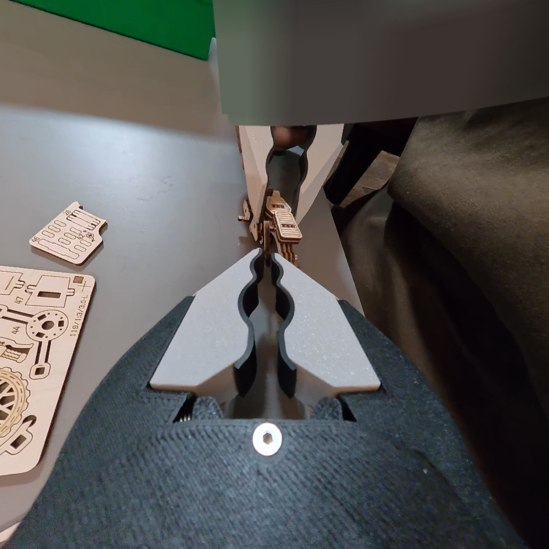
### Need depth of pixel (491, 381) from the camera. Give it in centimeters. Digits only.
15.5

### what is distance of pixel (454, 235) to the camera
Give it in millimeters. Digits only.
158

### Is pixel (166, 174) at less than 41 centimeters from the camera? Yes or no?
Yes.

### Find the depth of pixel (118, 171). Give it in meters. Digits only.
0.176

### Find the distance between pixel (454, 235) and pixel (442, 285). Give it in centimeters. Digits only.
4.9

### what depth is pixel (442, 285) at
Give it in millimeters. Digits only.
189

